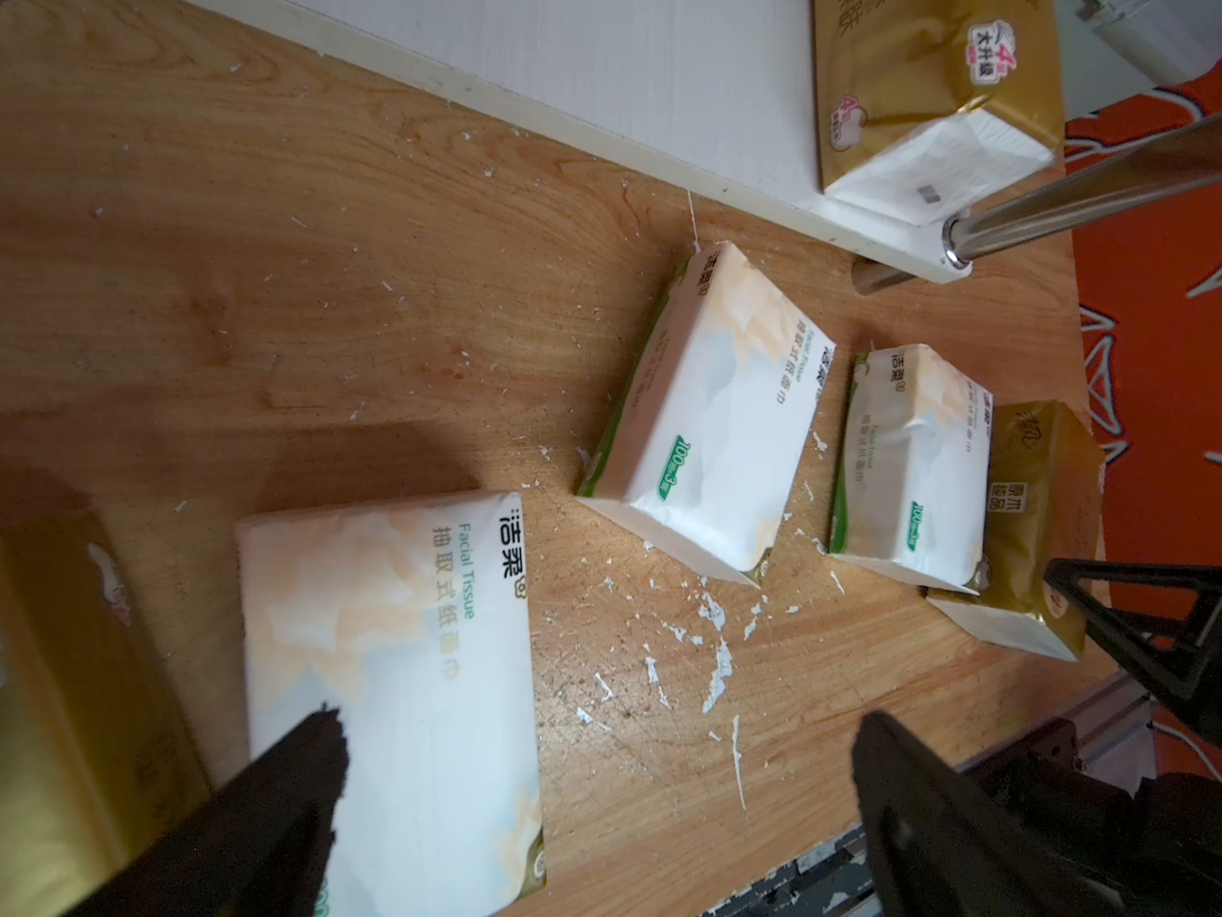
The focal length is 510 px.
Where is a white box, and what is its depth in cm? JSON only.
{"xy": [382, 590], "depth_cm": 16.2}
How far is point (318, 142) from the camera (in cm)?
21.0
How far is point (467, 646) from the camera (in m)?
0.17
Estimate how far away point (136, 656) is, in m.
0.16
